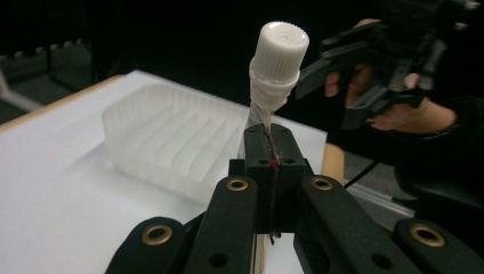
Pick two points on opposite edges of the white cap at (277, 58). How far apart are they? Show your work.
Real span ≈ 2.2 cm
Edges: (271, 83), (288, 23)
Span in pixels = sqrt((288 - 271)^2 + (83 - 23)^2) = 62 px
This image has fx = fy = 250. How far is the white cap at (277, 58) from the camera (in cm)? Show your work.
Distance from the camera = focal length * real span / span in pixels = 250 * 2.2 / 62 = 8.9 cm
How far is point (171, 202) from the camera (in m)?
0.342
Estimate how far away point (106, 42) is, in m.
1.390
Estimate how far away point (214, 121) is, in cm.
41.5
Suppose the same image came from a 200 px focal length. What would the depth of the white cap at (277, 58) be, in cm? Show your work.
Distance from the camera = focal length * real span / span in pixels = 200 * 2.2 / 62 = 7.1 cm
